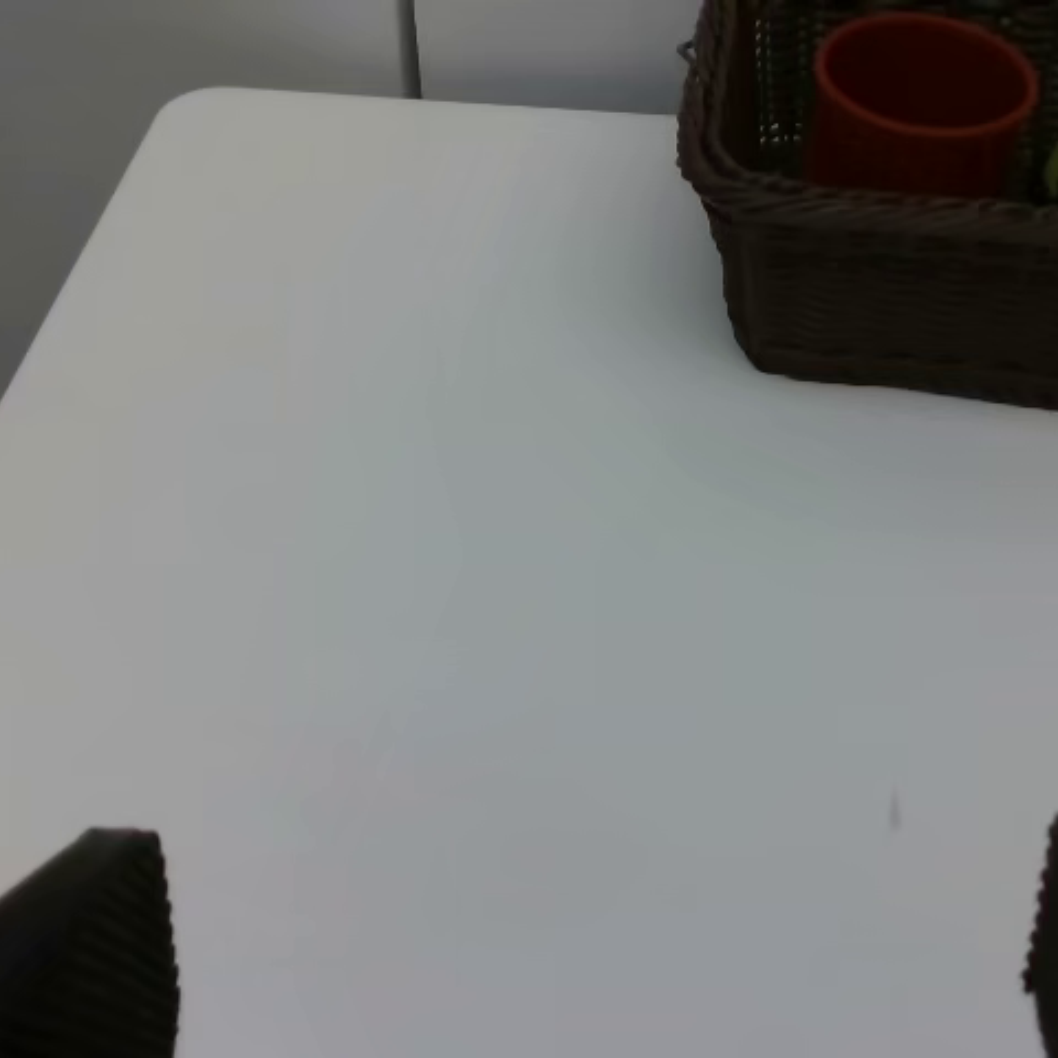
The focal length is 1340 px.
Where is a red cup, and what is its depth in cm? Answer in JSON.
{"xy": [924, 100], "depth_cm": 56.1}
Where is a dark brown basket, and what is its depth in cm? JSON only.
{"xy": [1003, 298], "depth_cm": 48.6}
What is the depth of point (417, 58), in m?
0.703
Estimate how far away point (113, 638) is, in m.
0.468
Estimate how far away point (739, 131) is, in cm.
56.1
